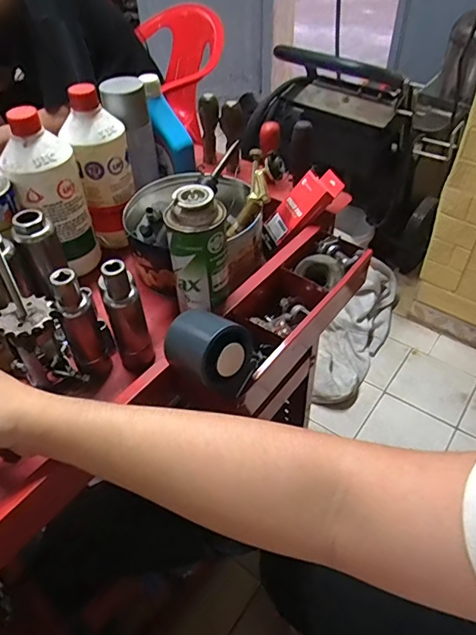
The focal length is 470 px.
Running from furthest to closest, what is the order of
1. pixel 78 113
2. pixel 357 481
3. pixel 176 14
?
1. pixel 176 14
2. pixel 78 113
3. pixel 357 481

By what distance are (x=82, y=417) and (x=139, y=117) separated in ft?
1.64

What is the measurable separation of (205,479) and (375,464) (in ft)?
0.41

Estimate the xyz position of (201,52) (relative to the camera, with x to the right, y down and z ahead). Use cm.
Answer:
(-12.9, -95.2, 170.5)

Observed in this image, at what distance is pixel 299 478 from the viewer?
0.34m

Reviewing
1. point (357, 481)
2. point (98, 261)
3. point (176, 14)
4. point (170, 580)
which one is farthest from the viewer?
point (176, 14)

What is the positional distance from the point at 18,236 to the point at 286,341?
329 millimetres

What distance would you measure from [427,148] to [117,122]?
1025 millimetres

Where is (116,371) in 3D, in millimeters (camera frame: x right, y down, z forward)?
(-147, 65, 573)

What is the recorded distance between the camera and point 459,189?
123.9cm

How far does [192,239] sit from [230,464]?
0.816 feet

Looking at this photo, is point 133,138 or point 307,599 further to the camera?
point 133,138

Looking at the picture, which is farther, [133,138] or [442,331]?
[442,331]

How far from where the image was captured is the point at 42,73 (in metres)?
1.27

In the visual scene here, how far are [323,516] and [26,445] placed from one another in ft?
0.81

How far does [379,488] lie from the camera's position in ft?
1.01

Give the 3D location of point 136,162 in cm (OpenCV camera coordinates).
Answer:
(-15.9, -24.2, 74.1)

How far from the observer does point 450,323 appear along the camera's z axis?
1.51 metres

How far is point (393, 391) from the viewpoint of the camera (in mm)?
1371

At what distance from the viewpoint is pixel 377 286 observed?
4.900 feet

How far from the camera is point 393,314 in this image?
160.4 centimetres

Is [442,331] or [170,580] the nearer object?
[170,580]

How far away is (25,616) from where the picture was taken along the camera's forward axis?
61.9 cm
